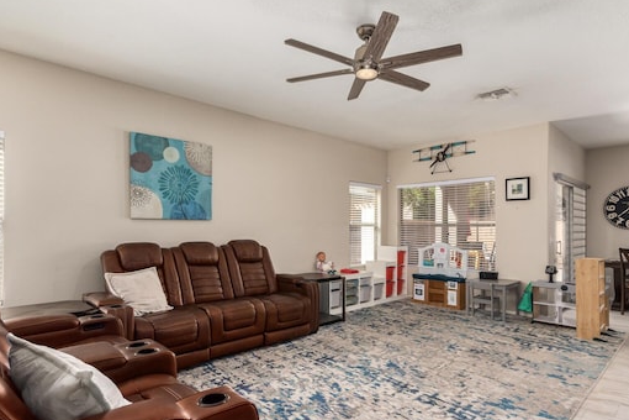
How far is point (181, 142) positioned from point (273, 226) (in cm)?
159

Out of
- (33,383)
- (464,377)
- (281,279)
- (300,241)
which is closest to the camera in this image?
(33,383)

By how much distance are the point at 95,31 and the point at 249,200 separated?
246 cm

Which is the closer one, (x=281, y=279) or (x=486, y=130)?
(x=281, y=279)

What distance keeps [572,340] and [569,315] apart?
121 cm

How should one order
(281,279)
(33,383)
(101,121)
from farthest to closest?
(281,279) > (101,121) > (33,383)

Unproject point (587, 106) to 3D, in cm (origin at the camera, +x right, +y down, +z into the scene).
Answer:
(324, -122, 434)

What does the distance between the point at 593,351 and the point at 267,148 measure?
14.5ft

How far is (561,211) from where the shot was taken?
5.64 metres

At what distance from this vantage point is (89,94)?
374cm

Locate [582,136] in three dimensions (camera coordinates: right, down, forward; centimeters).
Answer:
(427, -116, 581)

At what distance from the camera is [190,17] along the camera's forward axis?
2705mm

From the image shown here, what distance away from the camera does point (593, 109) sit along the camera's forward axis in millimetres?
4427

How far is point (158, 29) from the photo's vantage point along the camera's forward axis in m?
2.87

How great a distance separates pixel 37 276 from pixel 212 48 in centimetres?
248

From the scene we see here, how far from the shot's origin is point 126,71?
365cm

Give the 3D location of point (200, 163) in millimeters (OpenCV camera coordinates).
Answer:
(-1315, -529, 4436)

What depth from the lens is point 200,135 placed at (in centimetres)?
449

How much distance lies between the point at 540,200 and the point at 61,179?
564 cm

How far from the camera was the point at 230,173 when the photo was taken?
15.5ft

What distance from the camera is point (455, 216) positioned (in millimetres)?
6053

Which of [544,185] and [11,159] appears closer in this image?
[11,159]
